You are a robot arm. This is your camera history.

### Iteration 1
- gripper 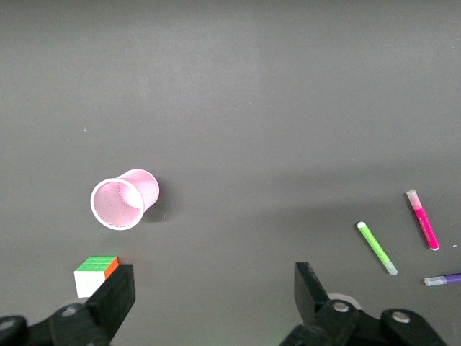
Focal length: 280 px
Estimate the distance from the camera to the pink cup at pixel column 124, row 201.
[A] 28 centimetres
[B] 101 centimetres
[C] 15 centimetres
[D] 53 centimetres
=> D
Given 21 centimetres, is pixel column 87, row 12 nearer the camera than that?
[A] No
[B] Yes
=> A

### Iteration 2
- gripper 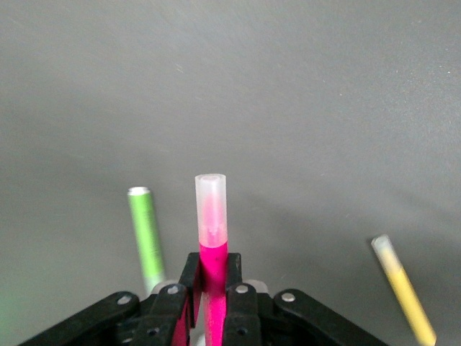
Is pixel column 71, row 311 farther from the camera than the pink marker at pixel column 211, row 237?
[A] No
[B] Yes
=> B
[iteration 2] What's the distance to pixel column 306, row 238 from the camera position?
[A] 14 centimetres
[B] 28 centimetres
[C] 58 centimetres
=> B
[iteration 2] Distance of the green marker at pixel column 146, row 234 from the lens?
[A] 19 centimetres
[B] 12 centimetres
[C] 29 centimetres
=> C
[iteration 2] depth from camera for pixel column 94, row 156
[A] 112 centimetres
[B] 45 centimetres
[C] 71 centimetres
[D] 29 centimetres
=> D
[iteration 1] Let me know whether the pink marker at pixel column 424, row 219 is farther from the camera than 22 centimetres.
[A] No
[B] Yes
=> B
